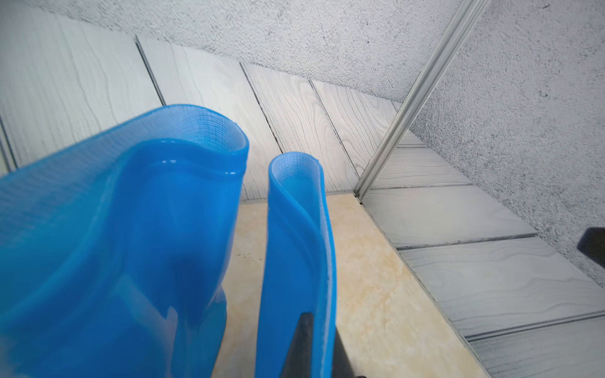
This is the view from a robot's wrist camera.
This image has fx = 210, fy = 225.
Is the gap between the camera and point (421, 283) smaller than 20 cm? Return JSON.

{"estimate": false}

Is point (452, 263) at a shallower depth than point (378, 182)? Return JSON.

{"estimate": true}

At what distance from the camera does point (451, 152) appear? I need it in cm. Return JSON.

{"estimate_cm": 59.2}

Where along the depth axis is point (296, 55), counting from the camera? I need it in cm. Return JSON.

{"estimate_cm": 50.3}

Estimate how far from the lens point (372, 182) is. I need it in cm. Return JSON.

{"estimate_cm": 54.7}

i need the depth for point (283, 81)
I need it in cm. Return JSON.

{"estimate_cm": 49.6}

